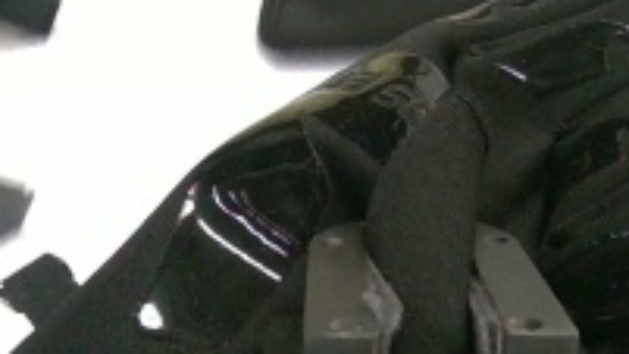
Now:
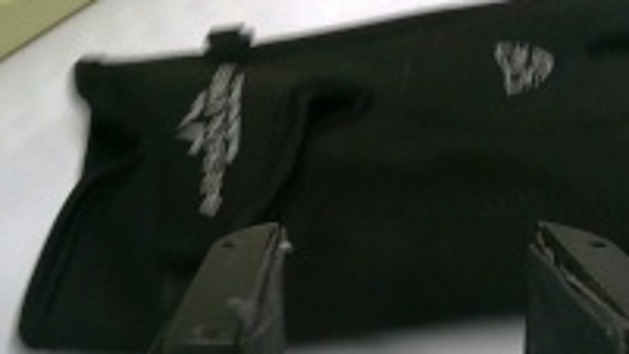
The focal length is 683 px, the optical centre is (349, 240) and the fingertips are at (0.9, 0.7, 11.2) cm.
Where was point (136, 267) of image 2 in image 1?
out of view
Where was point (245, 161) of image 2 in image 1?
out of view
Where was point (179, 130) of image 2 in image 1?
out of view
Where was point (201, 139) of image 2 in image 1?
out of view
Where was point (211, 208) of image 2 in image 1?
out of view
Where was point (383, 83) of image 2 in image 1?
out of view
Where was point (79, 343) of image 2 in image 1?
[300, 43]
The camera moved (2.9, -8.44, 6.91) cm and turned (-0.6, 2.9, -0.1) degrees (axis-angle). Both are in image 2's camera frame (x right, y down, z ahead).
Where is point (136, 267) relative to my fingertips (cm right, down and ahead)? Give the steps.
Same point in image 1: out of view, so can't triangulate
Estimated depth ~ 15.5 cm
Right of the camera = (x - centre x) * depth / focal length = (136 - 349) * 15.5 / 683 = -4.8 cm
Down from the camera = (y - centre y) * depth / focal length = (267 - 240) * 15.5 / 683 = 0.6 cm
Offset = (right, down, depth) - fingertips = (-4.8, 0.6, 15.5) - (0.9, 0.7, 11.2) = (-5.7, -0.1, 4.3) cm
If I closed now, would that point be between the fingertips? no
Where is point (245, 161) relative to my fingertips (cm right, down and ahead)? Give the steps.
Same point in image 1: out of view, so can't triangulate
Estimated depth ~ 15.7 cm
Right of the camera = (x - centre x) * depth / focal length = (245 - 349) * 15.7 / 683 = -2.4 cm
Down from the camera = (y - centre y) * depth / focal length = (161 - 240) * 15.7 / 683 = -1.8 cm
Offset = (right, down, depth) - fingertips = (-2.4, -1.8, 15.7) - (0.9, 0.7, 11.2) = (-3.3, -2.5, 4.5) cm
If I closed now, would that point be between the fingertips? no
